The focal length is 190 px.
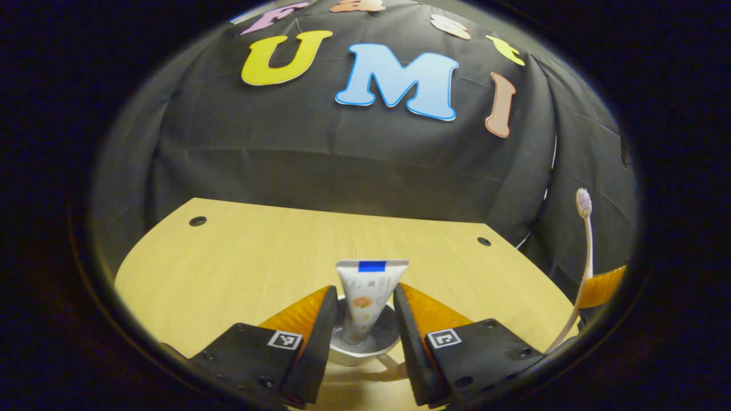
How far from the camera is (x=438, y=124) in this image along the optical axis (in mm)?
528

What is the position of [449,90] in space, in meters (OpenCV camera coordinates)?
(0.292, -0.466, 0.454)

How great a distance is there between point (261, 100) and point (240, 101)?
0.100 metres

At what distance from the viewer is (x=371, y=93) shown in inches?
19.16

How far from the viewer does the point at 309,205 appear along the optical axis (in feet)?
2.020

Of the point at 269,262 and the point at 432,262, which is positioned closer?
the point at 269,262

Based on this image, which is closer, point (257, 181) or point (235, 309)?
point (235, 309)

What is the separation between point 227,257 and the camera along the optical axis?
0.288m

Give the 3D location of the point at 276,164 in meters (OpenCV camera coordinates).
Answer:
(-0.304, -0.171, 0.553)

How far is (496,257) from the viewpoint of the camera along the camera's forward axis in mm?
460

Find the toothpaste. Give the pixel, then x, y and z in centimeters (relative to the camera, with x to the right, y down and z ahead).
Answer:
(365, 299), at (0.0, 7.2, 11.3)

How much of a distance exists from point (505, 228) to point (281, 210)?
99.6cm

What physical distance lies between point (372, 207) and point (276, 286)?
0.442m

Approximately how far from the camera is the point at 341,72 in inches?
17.64

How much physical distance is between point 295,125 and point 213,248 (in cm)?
47.7

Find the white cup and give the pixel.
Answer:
(365, 348)

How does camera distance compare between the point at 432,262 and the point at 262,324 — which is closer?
the point at 262,324

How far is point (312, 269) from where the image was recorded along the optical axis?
332 mm

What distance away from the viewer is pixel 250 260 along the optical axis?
0.307 m
